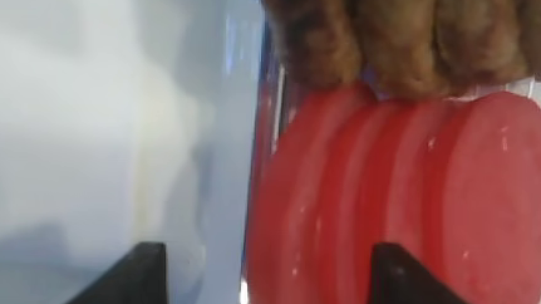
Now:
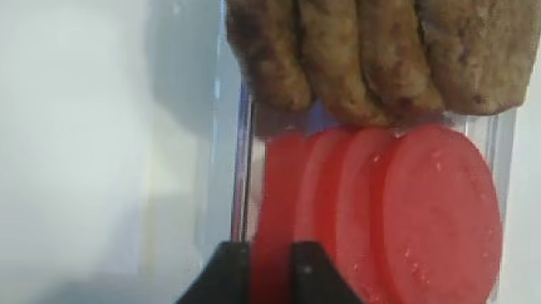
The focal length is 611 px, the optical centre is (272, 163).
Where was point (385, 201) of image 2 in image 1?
[447, 199]
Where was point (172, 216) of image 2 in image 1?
[171, 198]
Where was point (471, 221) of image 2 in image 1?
[533, 206]
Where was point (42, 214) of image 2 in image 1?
[7, 198]
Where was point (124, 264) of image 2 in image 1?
[114, 255]
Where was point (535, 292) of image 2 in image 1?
out of view
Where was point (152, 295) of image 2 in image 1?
hidden
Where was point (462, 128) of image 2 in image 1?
[526, 87]
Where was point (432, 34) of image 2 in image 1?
out of view
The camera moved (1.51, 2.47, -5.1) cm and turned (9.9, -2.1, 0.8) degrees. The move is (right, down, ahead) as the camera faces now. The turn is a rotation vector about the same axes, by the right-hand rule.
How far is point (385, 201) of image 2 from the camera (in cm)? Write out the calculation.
Same point in image 1: (447, 199)
Lens distortion: small
Corrected for the turn = (447, 199) rotated by (-9.9, 2.1, -0.8) degrees = (478, 305)
Disparity in y = 305 - 201 = 104 px
Pixels from centre = 305 - 163 = 142 px
Depth = (focal length * move down - pixels from centre * move ahead) / disparity = (611 * 2.47 - 142 * (-5.1)) / 104 = (1509.17 - (-724.2)) / 104 = 2233.37 / 104 = 21.5 cm
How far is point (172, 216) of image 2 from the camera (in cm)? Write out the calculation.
Same point in image 1: (171, 198)
Lens distortion: small
Corrected for the turn = (171, 198) rotated by (-9.9, 2.1, -0.8) degrees = (193, 307)
Disparity in y = 307 - 216 = 91 px
Pixels from centre = 307 - 163 = 144 px
Depth = (focal length * move down - pixels from centre * move ahead) / disparity = (611 * 2.47 - 144 * (-5.1)) / 91 = (1509.17 - (-734.4)) / 91 = 2243.57 / 91 = 24.7 cm
